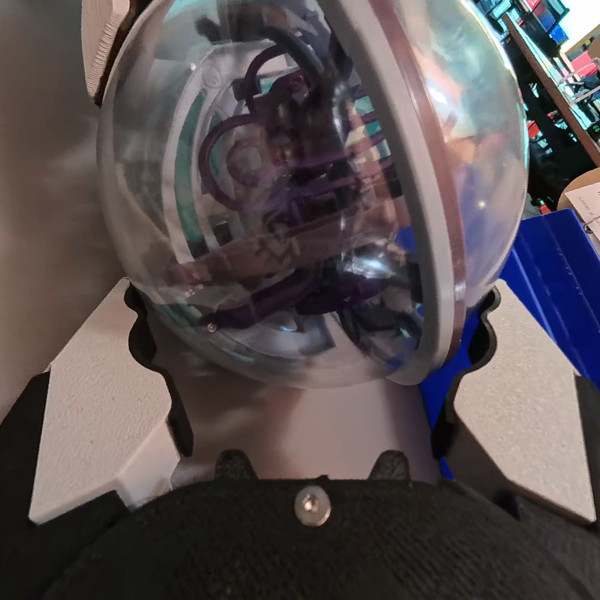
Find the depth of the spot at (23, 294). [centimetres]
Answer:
13.8 cm, roughly.
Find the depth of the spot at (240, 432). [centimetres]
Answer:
16.4 cm, roughly.
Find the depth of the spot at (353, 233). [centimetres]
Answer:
7.1 cm, roughly.
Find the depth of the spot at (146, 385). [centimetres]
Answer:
7.6 cm, roughly.
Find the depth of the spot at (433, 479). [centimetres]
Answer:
22.0 cm, roughly.
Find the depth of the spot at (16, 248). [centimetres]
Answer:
14.3 cm, roughly.
